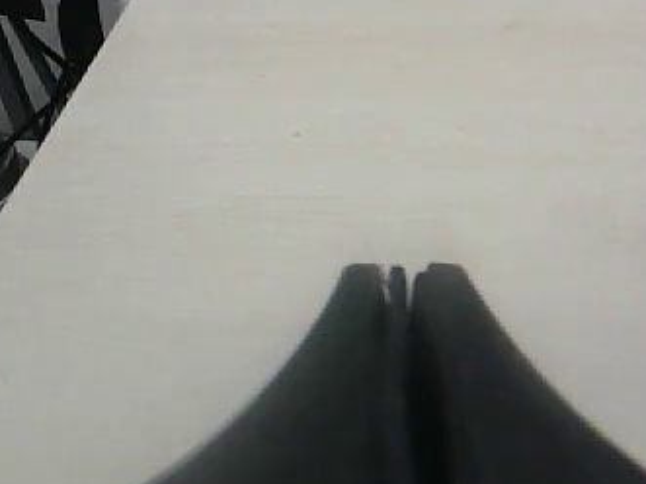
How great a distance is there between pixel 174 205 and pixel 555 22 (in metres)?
0.268

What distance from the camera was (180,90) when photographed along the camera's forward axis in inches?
21.71

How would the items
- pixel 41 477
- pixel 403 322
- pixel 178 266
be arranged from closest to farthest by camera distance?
1. pixel 403 322
2. pixel 41 477
3. pixel 178 266

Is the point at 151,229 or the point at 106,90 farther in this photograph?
the point at 106,90

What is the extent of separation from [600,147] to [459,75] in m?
0.102

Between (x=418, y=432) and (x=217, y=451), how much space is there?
0.031m

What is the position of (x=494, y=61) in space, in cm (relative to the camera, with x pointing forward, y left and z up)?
(54.7, -10.0, 10.5)

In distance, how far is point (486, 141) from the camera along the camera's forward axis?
487mm

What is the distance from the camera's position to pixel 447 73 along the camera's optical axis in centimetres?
54.2

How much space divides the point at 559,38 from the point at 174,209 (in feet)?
0.841

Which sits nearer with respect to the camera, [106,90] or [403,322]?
[403,322]

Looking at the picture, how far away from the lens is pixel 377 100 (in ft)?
1.721

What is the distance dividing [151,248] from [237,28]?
208 millimetres

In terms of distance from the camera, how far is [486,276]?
0.413 metres

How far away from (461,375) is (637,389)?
0.292m

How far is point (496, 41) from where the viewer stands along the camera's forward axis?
0.565m

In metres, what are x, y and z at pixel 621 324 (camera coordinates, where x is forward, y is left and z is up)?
(0.384, -0.120, -0.034)

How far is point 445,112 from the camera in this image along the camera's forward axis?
0.511m

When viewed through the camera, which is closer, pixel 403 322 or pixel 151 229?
pixel 403 322

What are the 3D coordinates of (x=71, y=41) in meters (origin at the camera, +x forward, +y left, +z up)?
(0.903, 0.232, 0.186)

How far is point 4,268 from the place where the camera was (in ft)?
1.470

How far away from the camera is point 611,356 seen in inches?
14.66

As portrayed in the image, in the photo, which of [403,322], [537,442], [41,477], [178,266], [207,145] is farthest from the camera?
[207,145]
